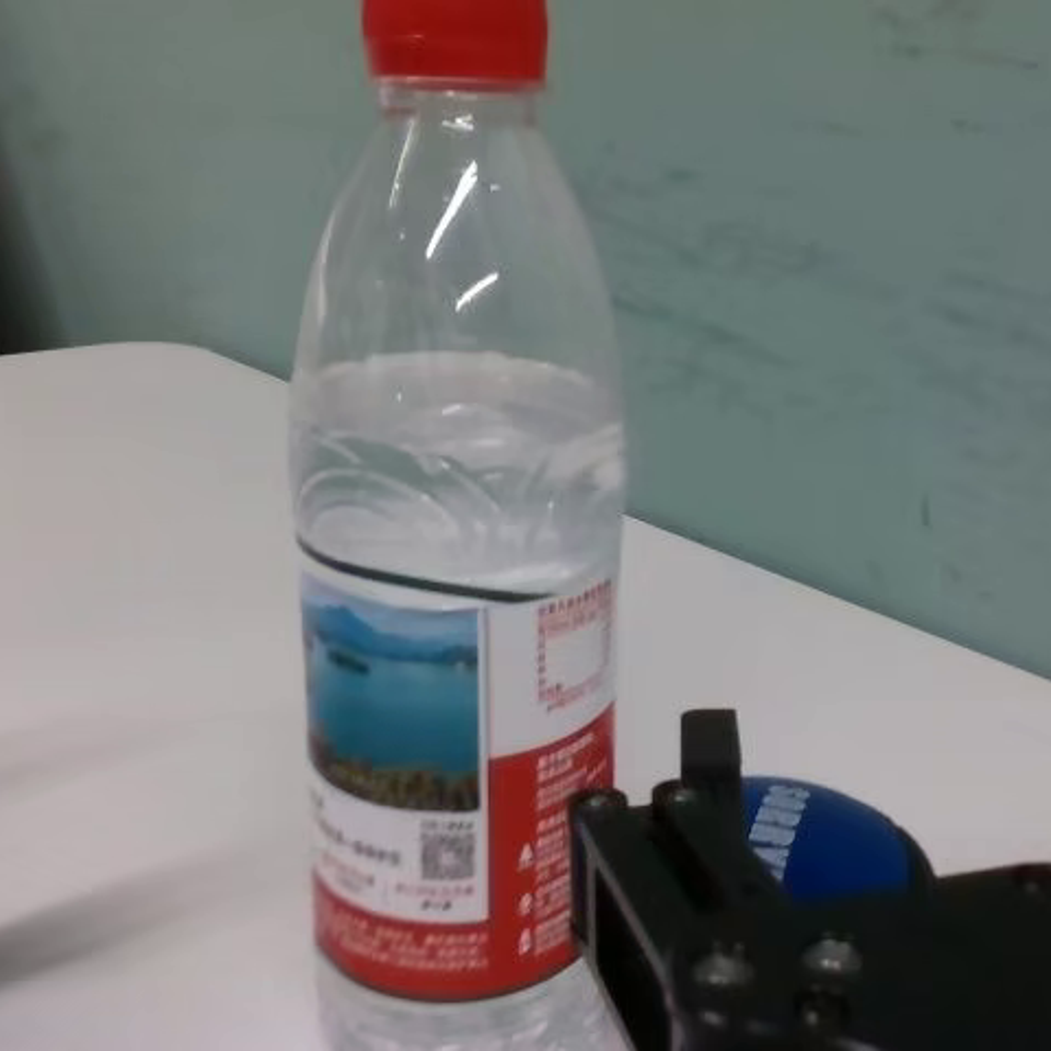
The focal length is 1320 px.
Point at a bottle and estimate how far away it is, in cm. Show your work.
Location: (456, 371)
Opposite edges: (296, 525), (620, 525)
Size in the image = 620 - 296 = 324 px
True size ≈ 6.0 cm
Distance from the camera = focal length · true size / size in the image = 1320 · 6.0 / 324 = 24.4 cm
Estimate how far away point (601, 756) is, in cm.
26.6
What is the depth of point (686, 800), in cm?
14.9
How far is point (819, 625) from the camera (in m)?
0.533
